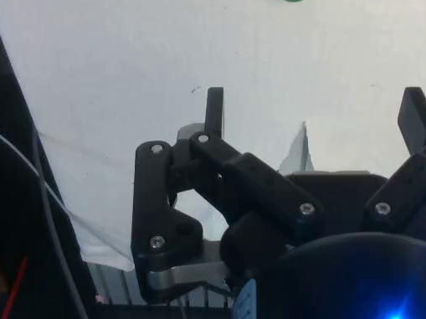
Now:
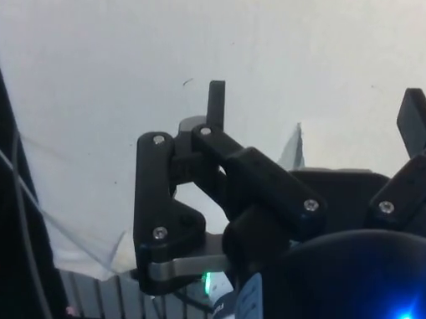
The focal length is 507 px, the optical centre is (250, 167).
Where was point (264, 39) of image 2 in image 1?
[265, 48]
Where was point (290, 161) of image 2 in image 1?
[297, 157]
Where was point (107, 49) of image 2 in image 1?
[118, 64]
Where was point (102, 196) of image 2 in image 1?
[122, 195]
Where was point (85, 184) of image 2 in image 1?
[106, 186]
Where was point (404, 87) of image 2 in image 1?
[404, 86]
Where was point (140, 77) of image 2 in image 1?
[150, 87]
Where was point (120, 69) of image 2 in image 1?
[131, 81]
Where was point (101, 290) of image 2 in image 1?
[127, 279]
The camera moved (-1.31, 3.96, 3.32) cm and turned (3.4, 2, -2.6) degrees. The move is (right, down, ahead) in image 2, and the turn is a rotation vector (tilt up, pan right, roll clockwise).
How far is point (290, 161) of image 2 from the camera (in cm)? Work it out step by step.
Same point in image 1: (297, 157)
Lens distortion: small
Without the rotation = (297, 157) rotated by (-3.4, -2, 2.6) degrees = (279, 189)
Disparity in y = 189 − 161 = 28 px
Pixels from centre = 189 − 167 = 22 px
Depth = (focal length × move down − pixels from centre × move ahead) ÷ disparity = (507 × 3.96 − 22 × 3.32) ÷ 28 = (2007.72 − 73.04) ÷ 28 = 1934.68 ÷ 28 = 69.1 cm
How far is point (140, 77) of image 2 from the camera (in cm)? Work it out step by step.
Same point in image 1: (150, 87)
Lens distortion: small
Without the rotation = (150, 87) rotated by (-3.4, -2, 2.6) degrees = (135, 112)
Disparity in y = 112 − 77 = 35 px
Pixels from centre = 112 − 167 = -55 px
Depth = (focal length × move down − pixels from centre × move ahead) ÷ disparity = (507 × 3.96 − (-55) × 3.32) ÷ 35 = (2007.72 − (-182.6)) ÷ 35 = 2190.32 ÷ 35 = 62.6 cm
